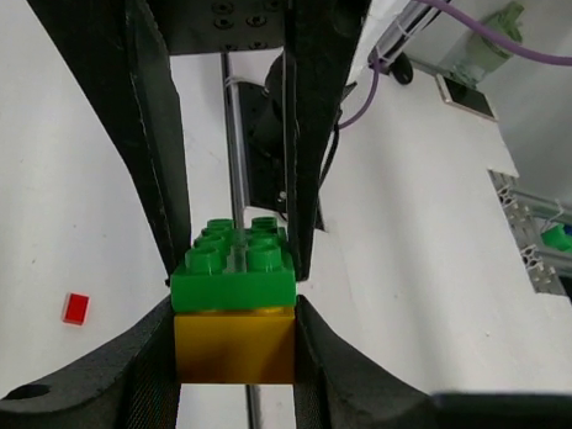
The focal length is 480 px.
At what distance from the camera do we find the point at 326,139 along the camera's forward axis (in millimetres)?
121

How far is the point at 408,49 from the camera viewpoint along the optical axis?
0.97 metres

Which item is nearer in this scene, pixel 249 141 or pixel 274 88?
pixel 274 88

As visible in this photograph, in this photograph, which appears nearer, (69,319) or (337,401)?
(337,401)

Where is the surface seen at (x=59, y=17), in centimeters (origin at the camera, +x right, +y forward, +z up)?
(-4.6, 9.7, 4.0)

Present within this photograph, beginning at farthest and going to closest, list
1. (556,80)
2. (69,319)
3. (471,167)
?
(556,80) > (471,167) > (69,319)

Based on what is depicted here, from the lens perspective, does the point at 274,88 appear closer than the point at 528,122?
Yes

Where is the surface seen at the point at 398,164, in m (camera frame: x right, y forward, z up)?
(0.174, 0.768, 0.077)

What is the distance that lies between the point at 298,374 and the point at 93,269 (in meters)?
0.37

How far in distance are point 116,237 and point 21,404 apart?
0.42 meters

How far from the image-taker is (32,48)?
20.59 inches

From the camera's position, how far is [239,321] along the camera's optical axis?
120 mm

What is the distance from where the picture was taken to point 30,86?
495 millimetres

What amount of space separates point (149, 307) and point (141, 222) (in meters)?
0.09

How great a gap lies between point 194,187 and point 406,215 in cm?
33.0

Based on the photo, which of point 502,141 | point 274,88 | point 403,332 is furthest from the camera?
point 502,141

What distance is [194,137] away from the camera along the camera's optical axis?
0.57 meters

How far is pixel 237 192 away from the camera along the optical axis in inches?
22.15

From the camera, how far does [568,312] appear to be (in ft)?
2.58

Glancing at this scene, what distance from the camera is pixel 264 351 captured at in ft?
0.40

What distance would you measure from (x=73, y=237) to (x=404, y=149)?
1.789 ft

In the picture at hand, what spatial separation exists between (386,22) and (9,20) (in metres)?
0.41

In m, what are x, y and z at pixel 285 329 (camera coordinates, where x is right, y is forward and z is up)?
(0.000, 0.121, -0.029)
